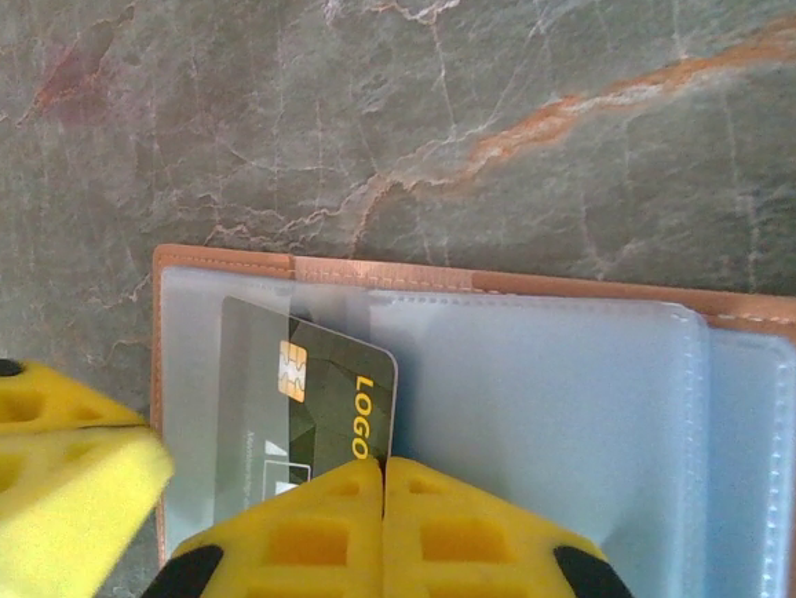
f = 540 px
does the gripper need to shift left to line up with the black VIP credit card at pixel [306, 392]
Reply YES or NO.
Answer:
YES
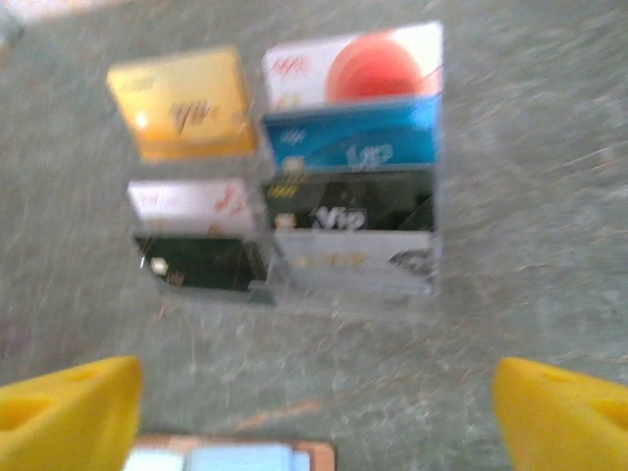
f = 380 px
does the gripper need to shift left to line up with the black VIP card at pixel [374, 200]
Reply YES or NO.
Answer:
NO
